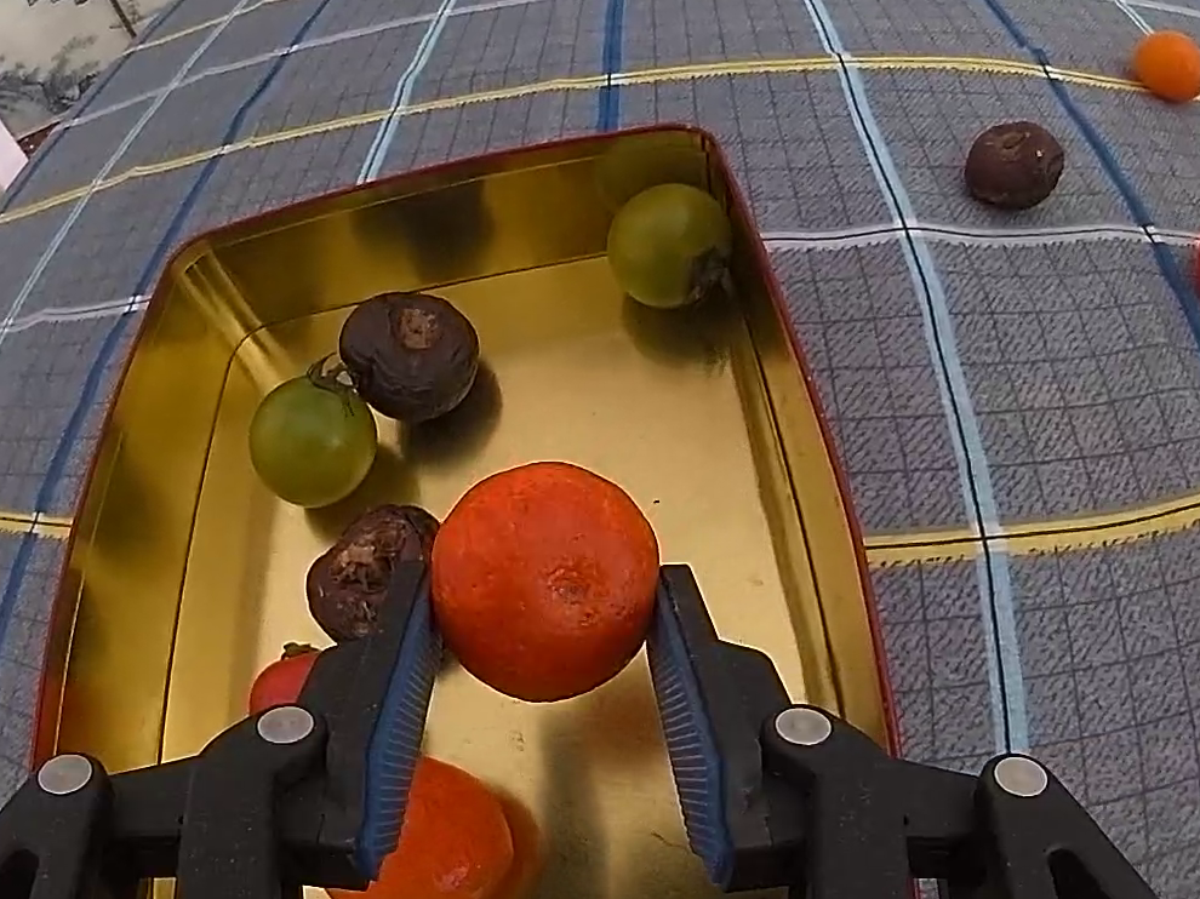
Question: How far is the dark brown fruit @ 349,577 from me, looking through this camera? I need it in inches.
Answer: The dark brown fruit @ 349,577 sits 6.4 inches from the camera.

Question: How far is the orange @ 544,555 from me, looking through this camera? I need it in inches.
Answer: The orange @ 544,555 sits 4.1 inches from the camera.

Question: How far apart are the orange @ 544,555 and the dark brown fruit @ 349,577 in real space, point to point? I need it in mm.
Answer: A straight line from the orange @ 544,555 to the dark brown fruit @ 349,577 would be 76 millimeters long.

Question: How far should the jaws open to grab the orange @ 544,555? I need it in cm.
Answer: A grasp on the orange @ 544,555 requires a jaw opening of about 3.4 centimeters.

